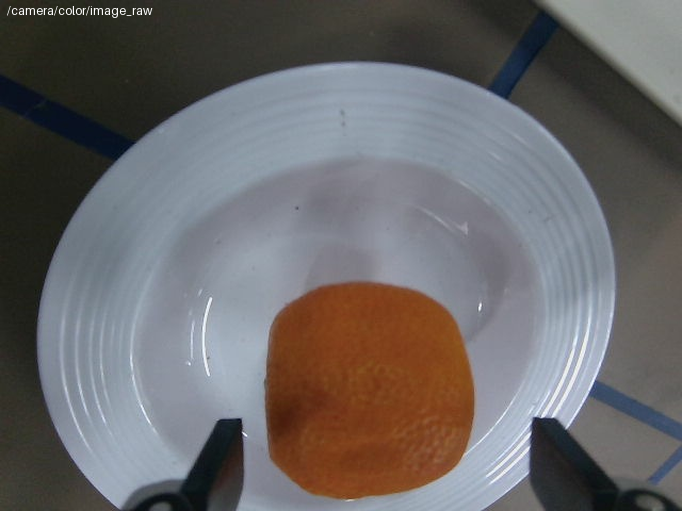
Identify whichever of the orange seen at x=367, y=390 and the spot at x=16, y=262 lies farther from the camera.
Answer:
the spot at x=16, y=262
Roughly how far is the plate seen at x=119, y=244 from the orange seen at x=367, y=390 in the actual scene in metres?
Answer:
0.098 meters
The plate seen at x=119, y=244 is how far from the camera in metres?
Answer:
0.169 meters
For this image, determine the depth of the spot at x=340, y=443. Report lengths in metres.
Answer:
0.161 meters
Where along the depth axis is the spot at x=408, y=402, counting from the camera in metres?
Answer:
0.164 meters
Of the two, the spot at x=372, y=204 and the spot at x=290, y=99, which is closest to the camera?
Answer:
the spot at x=290, y=99
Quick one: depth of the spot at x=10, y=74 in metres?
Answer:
0.171 meters
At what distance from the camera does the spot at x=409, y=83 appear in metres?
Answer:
0.167 meters
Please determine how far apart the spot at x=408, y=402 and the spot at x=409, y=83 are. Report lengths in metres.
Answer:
0.108 meters
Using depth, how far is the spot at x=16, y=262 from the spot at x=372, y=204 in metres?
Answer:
0.143 meters
